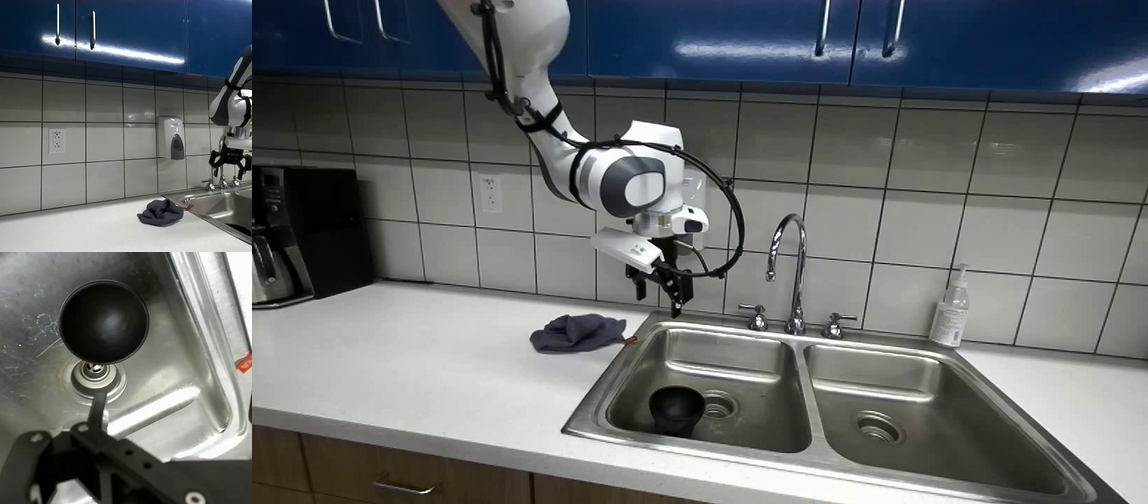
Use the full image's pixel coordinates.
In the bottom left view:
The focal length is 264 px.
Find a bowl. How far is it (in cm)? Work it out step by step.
Location: (104, 323)
Endpoints: (70, 296), (136, 351)
Size in the image = √((136 − 70)² + (351 − 296)²) = 86 px
Actual size ≈ 12.1 cm
Depth = focal length × actual size ÷ size in the image = 264 × 12.1 ÷ 86 = 37.1 cm
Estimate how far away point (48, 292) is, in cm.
38.4
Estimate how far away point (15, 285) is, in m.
0.371
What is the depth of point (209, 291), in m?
0.281
